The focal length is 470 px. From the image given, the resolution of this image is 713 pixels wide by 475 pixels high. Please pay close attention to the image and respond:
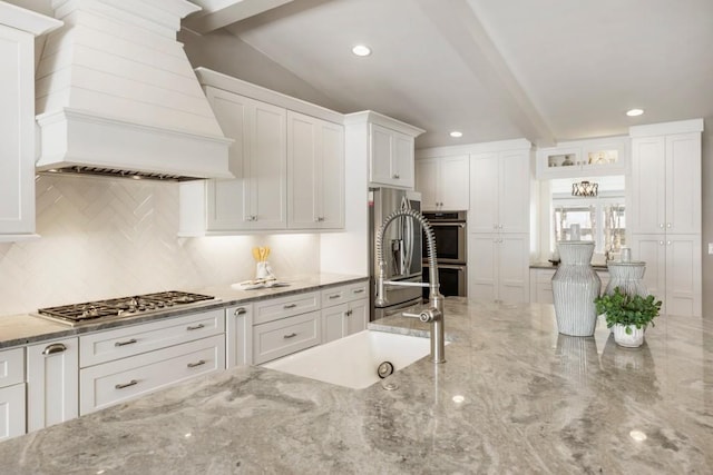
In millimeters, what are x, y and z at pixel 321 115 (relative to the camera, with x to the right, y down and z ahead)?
(-299, -1045, 4020)

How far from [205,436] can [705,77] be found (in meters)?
4.37

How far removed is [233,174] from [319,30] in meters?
1.27

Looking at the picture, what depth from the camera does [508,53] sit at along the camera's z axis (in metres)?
3.45

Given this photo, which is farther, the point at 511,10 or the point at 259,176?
the point at 259,176

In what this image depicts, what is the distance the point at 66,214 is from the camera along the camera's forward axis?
104 inches

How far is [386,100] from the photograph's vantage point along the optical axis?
449 centimetres

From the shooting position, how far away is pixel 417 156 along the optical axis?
19.8ft

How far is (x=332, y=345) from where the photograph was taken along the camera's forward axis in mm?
1807

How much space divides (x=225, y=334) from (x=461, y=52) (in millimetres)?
2409

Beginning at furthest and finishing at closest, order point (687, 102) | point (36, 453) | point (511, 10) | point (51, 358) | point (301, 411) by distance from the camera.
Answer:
point (687, 102) > point (511, 10) > point (51, 358) > point (301, 411) > point (36, 453)

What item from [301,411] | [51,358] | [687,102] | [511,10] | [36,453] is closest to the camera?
[36,453]

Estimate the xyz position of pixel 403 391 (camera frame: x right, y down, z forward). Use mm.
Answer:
(122, 398, 1219)

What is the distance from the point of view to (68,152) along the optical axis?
2.15m

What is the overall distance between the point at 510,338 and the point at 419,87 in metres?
2.95

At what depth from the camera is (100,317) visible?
7.48ft

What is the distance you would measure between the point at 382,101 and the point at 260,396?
3.79m

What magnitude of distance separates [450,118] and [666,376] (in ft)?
12.6

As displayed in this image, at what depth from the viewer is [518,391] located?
1.22 m

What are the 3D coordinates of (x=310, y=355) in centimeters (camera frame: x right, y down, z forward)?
(-16, 42, 168)

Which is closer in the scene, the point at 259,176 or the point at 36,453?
the point at 36,453

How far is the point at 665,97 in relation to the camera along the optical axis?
403cm

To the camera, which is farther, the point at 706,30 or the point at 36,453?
the point at 706,30
